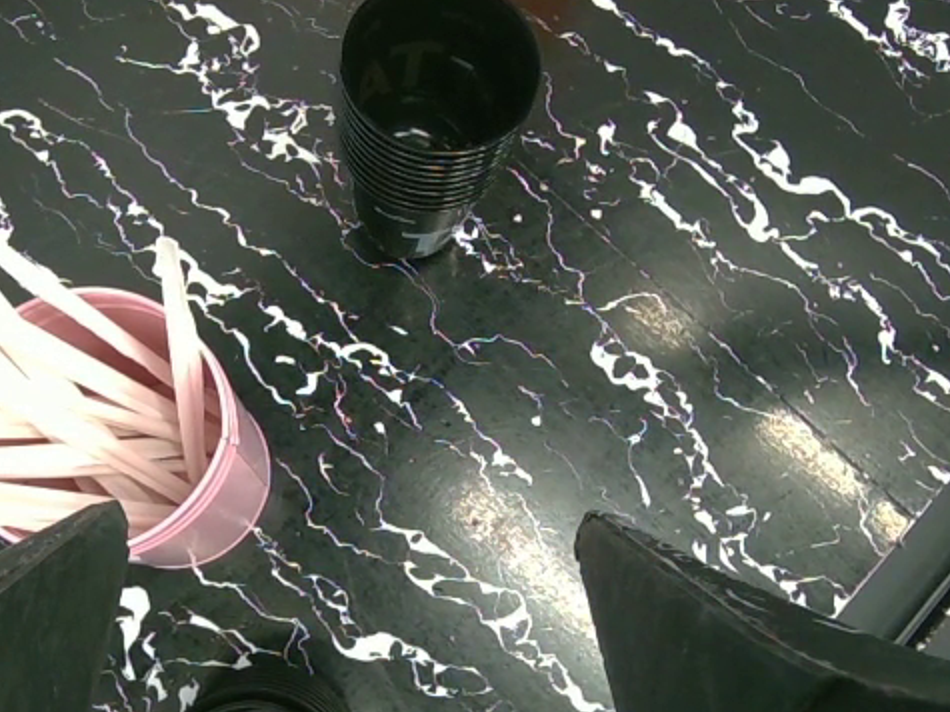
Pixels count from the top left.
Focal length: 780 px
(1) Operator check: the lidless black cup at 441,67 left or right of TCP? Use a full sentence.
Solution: Compared with the jaws, the lidless black cup at 441,67 is off to the right.
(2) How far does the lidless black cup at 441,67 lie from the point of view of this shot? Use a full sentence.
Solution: The camera is separated from the lidless black cup at 441,67 by 388 millimeters.
